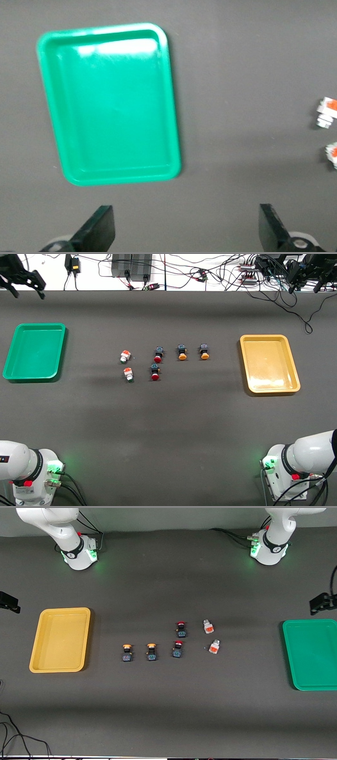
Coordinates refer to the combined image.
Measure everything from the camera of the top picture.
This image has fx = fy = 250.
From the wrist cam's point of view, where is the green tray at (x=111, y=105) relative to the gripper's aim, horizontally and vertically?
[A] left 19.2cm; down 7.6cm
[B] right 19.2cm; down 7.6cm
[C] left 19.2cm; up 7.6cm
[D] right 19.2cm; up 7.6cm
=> C
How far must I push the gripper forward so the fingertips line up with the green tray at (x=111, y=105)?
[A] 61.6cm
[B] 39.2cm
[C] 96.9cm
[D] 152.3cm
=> B
